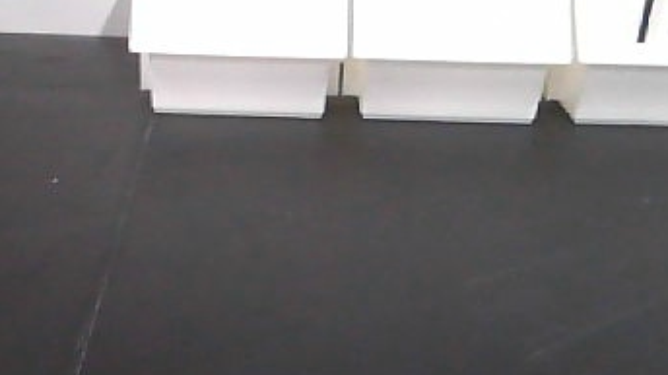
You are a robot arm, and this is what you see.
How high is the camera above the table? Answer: About 24.6 cm.
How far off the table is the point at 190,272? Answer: About 0.0 cm.
